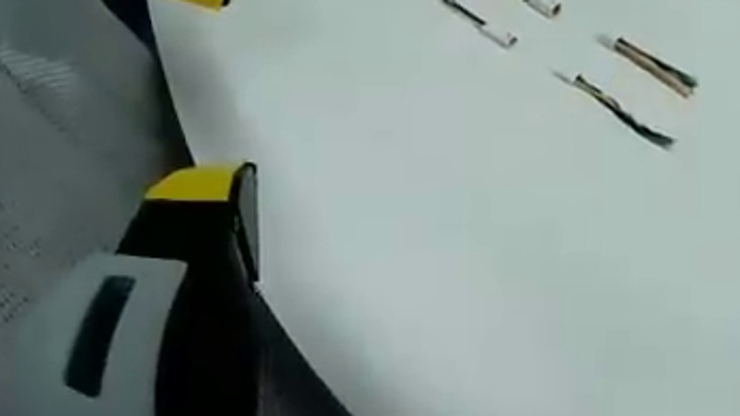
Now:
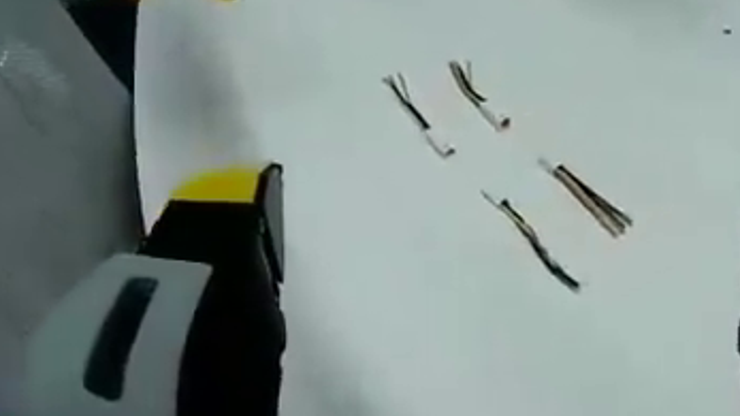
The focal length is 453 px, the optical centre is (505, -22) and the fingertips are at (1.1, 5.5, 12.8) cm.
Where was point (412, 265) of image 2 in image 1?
[506, 150]
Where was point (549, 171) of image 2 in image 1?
[608, 46]
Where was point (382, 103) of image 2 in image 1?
[432, 8]
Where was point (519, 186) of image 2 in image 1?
[586, 62]
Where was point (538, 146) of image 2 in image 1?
[593, 24]
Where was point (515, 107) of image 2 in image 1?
out of view
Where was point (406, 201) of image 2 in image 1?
[482, 92]
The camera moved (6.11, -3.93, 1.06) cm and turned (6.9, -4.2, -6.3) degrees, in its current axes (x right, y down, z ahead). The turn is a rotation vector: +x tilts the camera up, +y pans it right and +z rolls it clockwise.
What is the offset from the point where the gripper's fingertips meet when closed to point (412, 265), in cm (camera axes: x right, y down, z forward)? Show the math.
Match in image 1: (506, 150)
Lens distortion: too large to triangulate
Depth ≈ 22.3 cm
Right of the camera ≈ -5.5 cm
Down from the camera ≈ 16.9 cm
From the fingertips = (right, down, depth) - fingertips = (-5.5, 16.9, 22.3) - (1.1, 5.5, 12.8) = (-6.6, 11.4, 9.5) cm
If I closed now, would that point be between the fingertips? no
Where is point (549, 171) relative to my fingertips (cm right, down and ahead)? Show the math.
Match in image 1: (608, 46)
Lens distortion: small
With the camera's turn undone = (608, 46) rotated by (-6.9, 4.2, 6.3) degrees = (635, 118)
Shift in x = 635 - 549 = 86 px
Pixels from centre = 635 - 505 = 130 px
Depth = (focal length × move right - pixels from centre × move ahead) / shift = (453 × 6.11 - 130 × 1.06) / 86 = (2767.83 - 137.8) / 86 = 2630.03 / 86 = 30.6 cm
Right of the camera ≈ 3.2 cm
Down from the camera ≈ 14.0 cm
From the fingertips = (right, down, depth) - fingertips = (3.2, 14.0, 30.6) - (1.1, 5.5, 12.8) = (2.1, 8.5, 17.8) cm
If I closed now, would that point be between the fingertips? no
